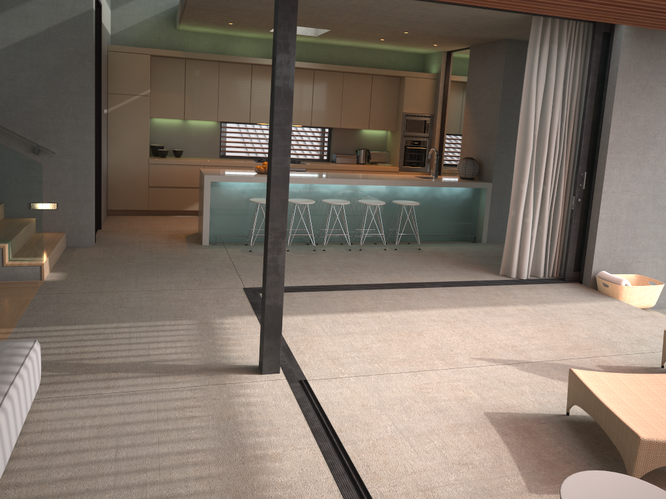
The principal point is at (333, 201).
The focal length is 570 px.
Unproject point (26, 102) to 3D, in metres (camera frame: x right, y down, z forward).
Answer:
(-3.45, -1.12, 6.47)

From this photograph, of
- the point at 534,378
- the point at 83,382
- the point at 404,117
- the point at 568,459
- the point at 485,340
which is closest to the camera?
the point at 568,459

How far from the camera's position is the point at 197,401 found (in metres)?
3.40

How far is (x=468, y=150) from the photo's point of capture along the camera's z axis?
29.7ft

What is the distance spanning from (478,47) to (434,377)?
623 centimetres

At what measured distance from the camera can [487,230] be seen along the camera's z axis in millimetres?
8493

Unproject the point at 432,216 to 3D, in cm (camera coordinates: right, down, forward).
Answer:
(145, 22, 838)

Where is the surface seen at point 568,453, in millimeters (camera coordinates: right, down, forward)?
(1278, 1374, 3123)

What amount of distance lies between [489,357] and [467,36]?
17.1 ft

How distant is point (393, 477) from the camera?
2.82 meters

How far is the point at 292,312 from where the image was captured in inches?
200

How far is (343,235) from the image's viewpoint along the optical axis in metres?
7.91

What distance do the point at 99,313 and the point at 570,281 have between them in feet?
16.6

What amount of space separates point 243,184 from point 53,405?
14.7ft

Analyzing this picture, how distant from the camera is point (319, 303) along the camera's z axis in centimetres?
537

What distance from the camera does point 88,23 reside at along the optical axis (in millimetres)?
6526

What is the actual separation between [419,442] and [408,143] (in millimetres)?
7419

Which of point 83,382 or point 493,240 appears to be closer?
point 83,382

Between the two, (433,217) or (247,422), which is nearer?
(247,422)

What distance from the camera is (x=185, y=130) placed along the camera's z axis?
9589mm

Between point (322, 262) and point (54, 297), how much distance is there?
115 inches

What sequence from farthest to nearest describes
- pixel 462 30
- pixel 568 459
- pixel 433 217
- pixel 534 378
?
pixel 433 217
pixel 462 30
pixel 534 378
pixel 568 459

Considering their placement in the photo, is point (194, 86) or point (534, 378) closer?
point (534, 378)
